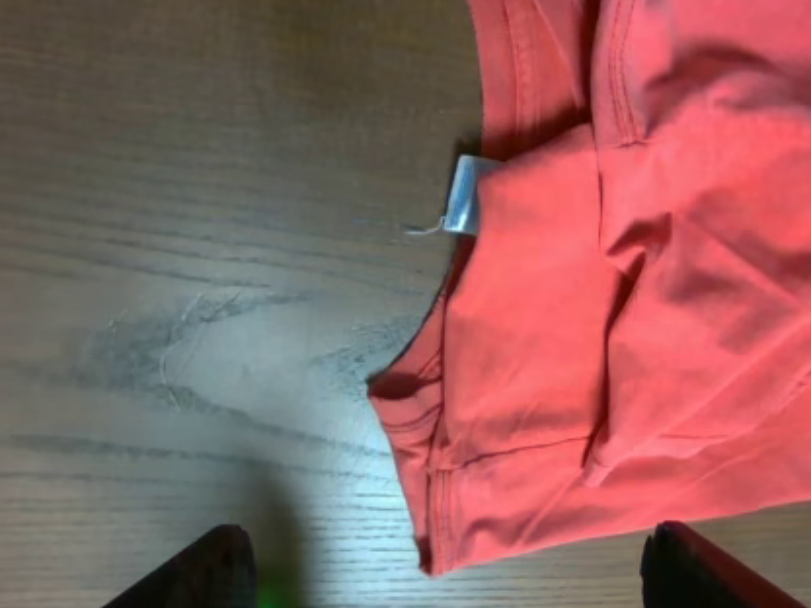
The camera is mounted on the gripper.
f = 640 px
What's the range from the camera to the orange-red garment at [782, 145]? Answer in a sentence.
Answer: The orange-red garment appears at a camera distance of 26.1 cm.
For the fingers to point straight at the orange-red garment, how much horizontal and vertical travel is needed? Answer in a sentence.
Answer: To center the orange-red garment on the tool axis, the gripper moves 13.8 cm to the right and 2.7 cm up.
